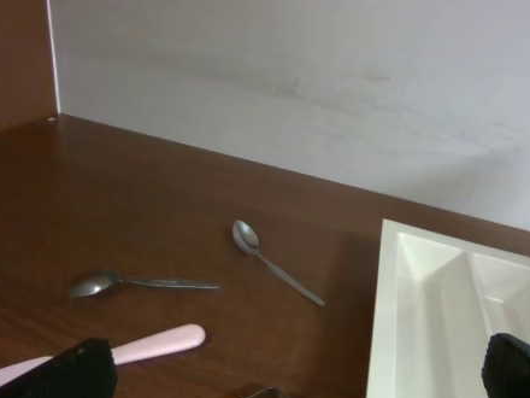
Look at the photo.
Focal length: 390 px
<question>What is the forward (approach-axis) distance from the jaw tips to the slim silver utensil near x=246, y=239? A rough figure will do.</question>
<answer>12 inches more.</answer>
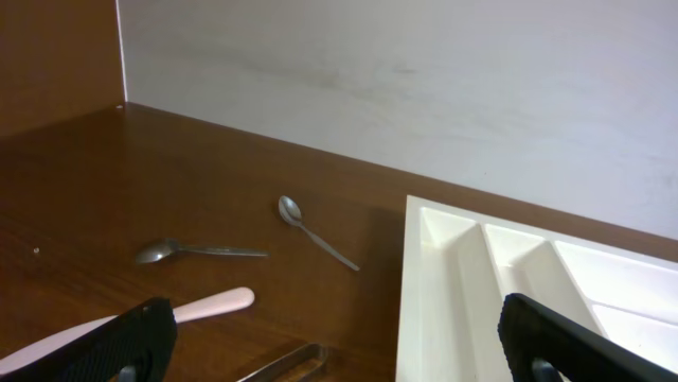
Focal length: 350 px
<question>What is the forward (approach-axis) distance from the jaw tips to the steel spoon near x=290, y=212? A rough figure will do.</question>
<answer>12 inches more.</answer>
